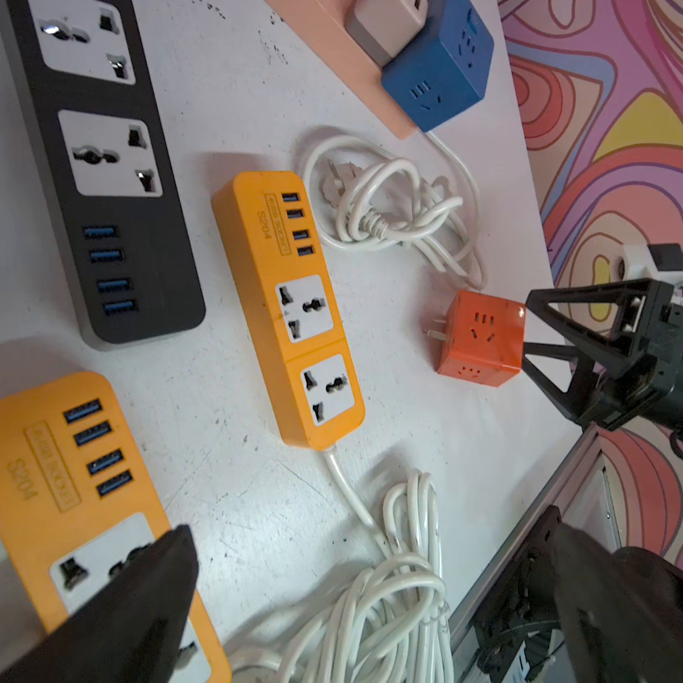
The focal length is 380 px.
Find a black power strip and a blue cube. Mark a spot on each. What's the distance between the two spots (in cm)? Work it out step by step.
Black power strip: at (74, 48), depth ~ 16.5 cm
Blue cube: at (434, 79), depth ~ 28.9 cm
Offset in the image plane ~ 18.8 cm
Depth offset = 28.9 - 16.5 = 12.4 cm
Distance = sqrt(offset in the image plane**2 + depth offset**2) = sqrt(18.8**2 + 12.4**2) = 22.5 cm
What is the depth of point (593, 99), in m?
0.540
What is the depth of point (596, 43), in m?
0.524
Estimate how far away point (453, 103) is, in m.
0.303
